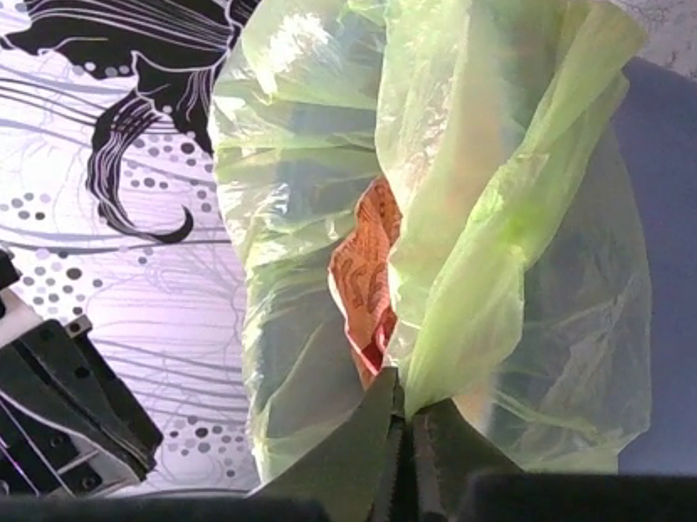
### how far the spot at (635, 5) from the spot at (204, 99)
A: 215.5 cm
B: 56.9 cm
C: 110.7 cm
B: 56.9 cm

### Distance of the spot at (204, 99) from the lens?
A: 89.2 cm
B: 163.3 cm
A: 89.2 cm

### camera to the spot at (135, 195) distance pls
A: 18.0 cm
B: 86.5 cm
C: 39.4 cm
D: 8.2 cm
B: 86.5 cm

